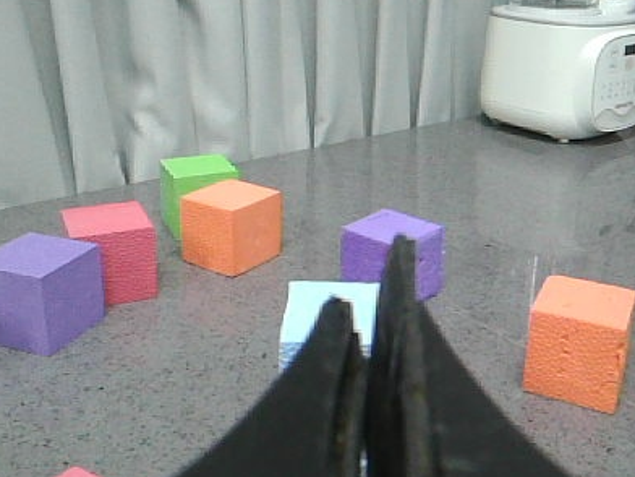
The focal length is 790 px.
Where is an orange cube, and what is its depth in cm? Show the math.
Position in the image: (580, 318)
Opposite edges: (566, 400), (588, 282)
Span in pixels = sqrt((588 - 566)**2 + (400 - 282)**2) = 120 px
True span ~ 8.0 cm
Depth = focal length * true span / span in pixels = 790 * 8.0 / 120 = 52.7 cm
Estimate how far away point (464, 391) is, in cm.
9.2
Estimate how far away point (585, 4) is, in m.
1.082
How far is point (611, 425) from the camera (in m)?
0.495
